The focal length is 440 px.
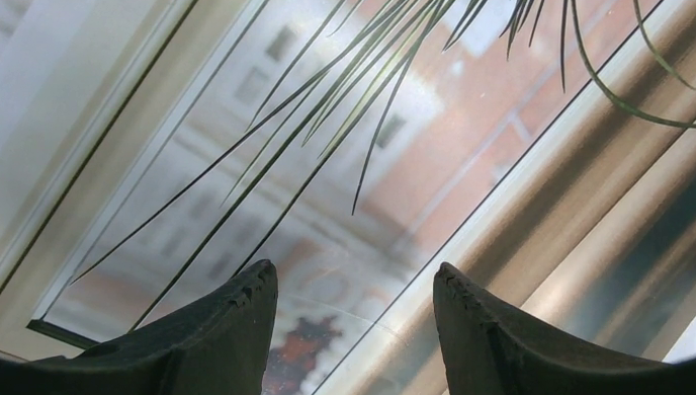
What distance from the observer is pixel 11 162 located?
0.407ft

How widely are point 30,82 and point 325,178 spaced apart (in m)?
0.084

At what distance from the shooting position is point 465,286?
11.5 cm

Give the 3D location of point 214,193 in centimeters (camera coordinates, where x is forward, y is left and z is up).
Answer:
(13.9, 4.2, 0.1)

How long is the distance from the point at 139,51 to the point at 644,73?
167mm

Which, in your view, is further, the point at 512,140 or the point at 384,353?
the point at 384,353

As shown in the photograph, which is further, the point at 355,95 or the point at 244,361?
the point at 355,95

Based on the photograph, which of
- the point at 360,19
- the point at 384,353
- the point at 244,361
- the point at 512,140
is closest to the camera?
the point at 244,361

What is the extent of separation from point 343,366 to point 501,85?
0.122 m

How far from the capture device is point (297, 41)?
128 mm

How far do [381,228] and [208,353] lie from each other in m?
0.084

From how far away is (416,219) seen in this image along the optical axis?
0.515 feet

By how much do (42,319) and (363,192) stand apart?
0.371 ft

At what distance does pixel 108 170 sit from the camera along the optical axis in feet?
0.427

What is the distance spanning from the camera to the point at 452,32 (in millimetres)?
136

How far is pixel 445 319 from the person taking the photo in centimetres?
12.5

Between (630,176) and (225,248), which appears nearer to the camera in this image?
(225,248)

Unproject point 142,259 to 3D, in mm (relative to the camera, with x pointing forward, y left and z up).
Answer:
(142, 67, -20)

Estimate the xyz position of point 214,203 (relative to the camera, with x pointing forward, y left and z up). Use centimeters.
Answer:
(14.0, 4.2, -0.2)

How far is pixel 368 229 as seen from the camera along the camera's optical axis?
0.155 m

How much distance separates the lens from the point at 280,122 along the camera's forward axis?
5.32 inches

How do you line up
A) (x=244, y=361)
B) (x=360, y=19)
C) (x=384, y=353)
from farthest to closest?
1. (x=384, y=353)
2. (x=360, y=19)
3. (x=244, y=361)

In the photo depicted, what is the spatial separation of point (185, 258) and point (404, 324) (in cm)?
8.7
